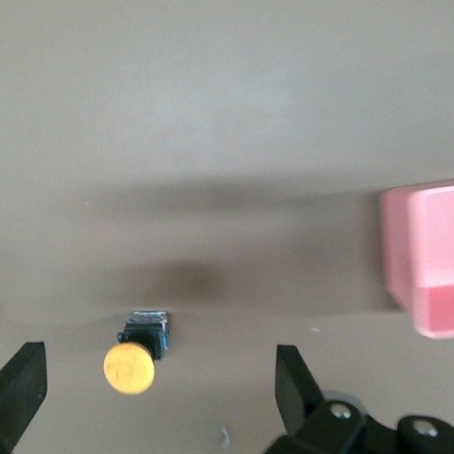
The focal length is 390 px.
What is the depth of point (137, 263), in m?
0.357
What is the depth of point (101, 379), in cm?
37.8
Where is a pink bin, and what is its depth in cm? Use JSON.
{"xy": [447, 231], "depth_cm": 33.5}
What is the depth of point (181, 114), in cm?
33.5
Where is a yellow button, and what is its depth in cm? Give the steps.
Pixel: (128, 367)
Edge pixels: (128, 342), (128, 393)
Apparent size = 393 - 342 = 51 px
Physical size: about 3.9 cm
Distance = focal length * physical size / apparent size = 390 * 3.9 / 51 = 29.8 cm
